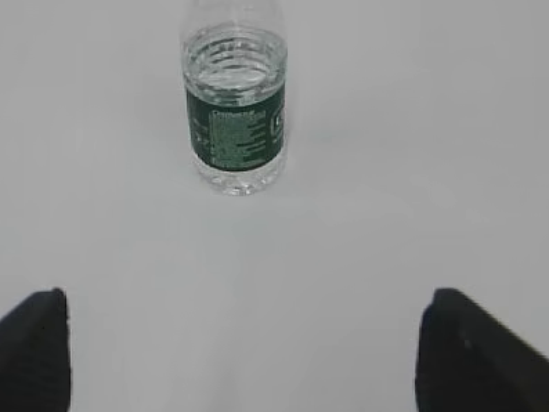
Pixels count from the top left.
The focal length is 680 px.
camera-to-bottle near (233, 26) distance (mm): 353
